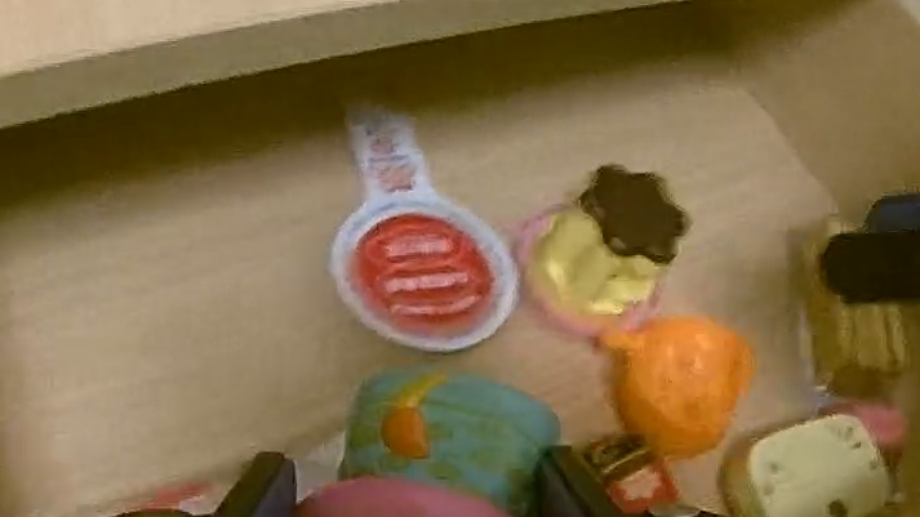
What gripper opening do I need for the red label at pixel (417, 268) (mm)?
It measures about 47mm.
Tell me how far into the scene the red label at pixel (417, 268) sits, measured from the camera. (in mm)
Maybe 315mm.
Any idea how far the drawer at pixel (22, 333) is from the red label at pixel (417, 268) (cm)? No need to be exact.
The distance is about 13cm.
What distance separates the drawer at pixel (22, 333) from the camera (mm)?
Its depth is about 275mm.
